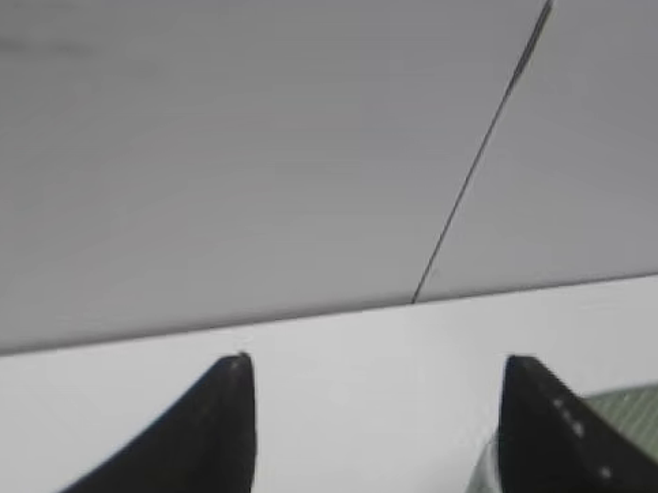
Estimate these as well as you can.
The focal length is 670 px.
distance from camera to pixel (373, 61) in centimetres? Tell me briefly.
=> Looks like 34 cm.
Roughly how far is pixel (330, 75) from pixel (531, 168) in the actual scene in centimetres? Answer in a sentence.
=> The distance is about 18 cm.
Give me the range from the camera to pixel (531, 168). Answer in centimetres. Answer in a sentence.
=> It's about 44 cm away.
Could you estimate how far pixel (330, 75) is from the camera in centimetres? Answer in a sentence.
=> Its depth is about 34 cm.
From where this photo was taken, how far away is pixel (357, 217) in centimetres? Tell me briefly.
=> Somewhere near 41 cm.
